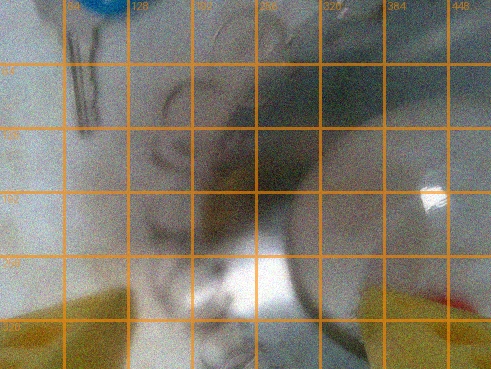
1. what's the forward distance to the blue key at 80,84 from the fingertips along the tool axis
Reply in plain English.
Something like 1.2 inches.
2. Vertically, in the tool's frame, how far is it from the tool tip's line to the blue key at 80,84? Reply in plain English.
Should be 2.4 inches up.
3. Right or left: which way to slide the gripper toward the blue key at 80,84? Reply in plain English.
I'd say left.
